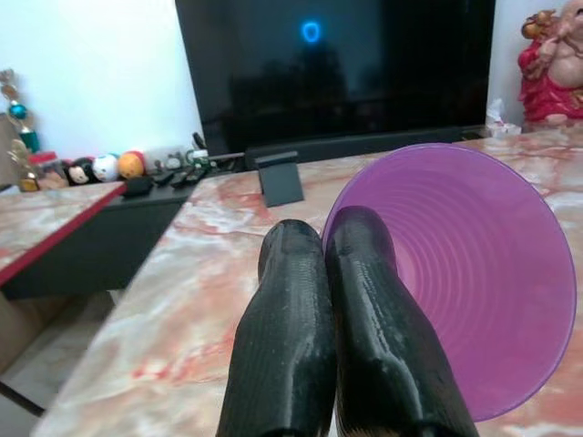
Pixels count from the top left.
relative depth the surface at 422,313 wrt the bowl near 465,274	-0.069 metres
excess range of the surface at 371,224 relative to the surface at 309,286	0.028 metres
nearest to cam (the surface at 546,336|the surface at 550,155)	the surface at 546,336
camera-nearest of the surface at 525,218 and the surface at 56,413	the surface at 525,218
